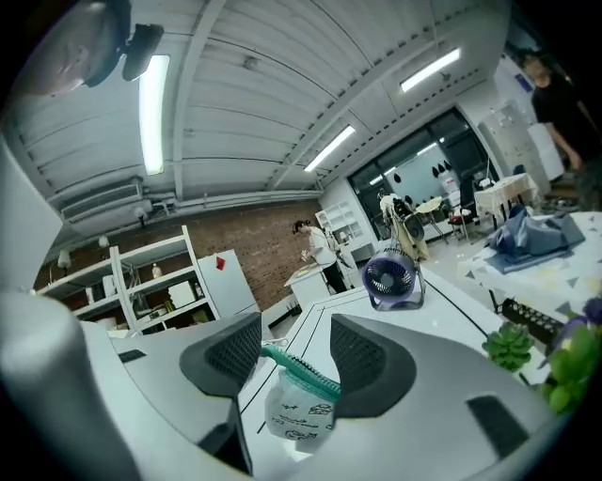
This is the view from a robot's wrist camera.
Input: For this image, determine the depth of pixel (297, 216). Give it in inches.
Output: Depth: 142.9 inches.
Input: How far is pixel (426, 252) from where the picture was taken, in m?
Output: It's roughly 2.053 meters from the lens.
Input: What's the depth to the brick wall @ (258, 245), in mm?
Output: The camera is 2762 millimeters from the brick wall @ (258, 245).
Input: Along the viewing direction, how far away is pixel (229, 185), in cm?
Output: Looks like 255.9 centimeters.
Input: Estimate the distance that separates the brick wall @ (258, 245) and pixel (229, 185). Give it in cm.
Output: Just about 134.2 centimeters.
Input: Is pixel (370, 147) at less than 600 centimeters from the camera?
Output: Yes
